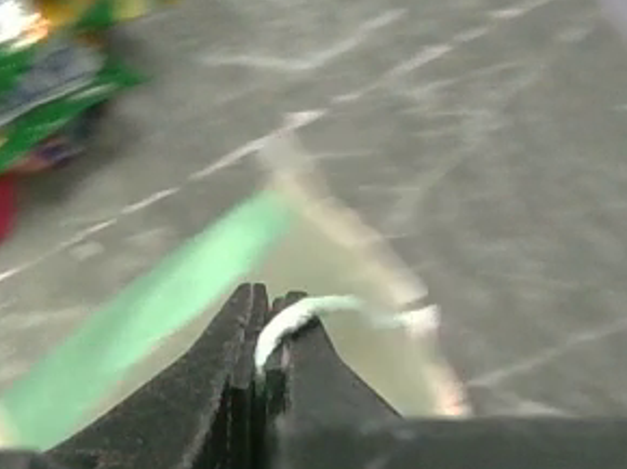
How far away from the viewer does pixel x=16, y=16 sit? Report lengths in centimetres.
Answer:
42.2 cm
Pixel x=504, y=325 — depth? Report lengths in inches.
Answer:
21.3 in
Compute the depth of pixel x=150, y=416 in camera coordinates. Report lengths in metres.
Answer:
0.090 m
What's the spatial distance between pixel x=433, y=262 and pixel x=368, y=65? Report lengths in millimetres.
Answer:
144 mm
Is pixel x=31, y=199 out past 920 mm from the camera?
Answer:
No
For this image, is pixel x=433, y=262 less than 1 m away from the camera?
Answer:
Yes
